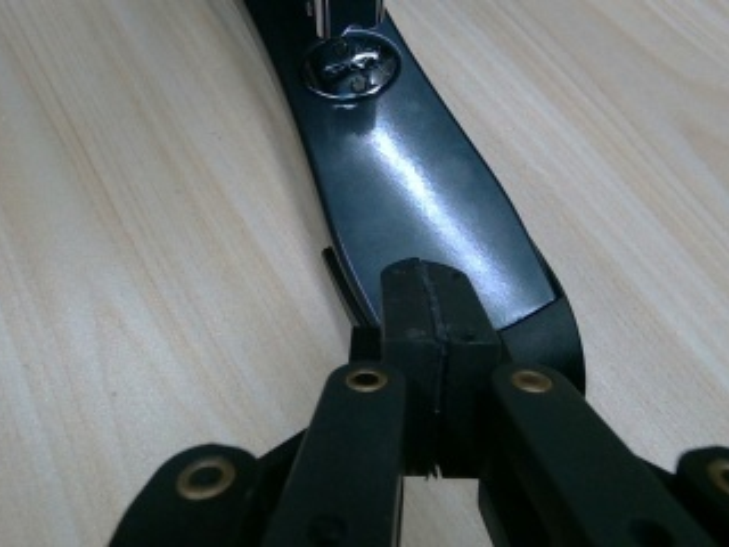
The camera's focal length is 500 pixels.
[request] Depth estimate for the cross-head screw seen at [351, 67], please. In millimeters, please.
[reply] ~137 millimeters
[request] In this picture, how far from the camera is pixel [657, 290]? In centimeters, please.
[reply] ~13.3 centimeters
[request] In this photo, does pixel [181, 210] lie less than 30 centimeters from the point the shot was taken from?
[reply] yes
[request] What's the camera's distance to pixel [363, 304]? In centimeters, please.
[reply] ~10.2 centimeters
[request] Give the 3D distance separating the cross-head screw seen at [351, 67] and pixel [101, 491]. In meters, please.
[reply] ~0.123 meters
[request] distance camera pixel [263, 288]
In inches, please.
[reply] ~5.2 inches
